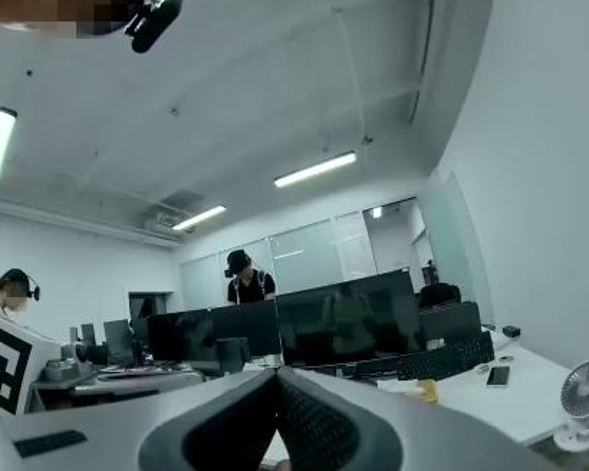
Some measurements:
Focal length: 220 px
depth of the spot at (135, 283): 3.54 m
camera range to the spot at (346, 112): 3.00 m
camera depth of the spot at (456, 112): 2.09 m
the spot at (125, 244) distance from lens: 3.57 m
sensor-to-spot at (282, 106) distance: 2.71 m
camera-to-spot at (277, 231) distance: 3.79 m
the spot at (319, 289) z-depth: 0.95 m
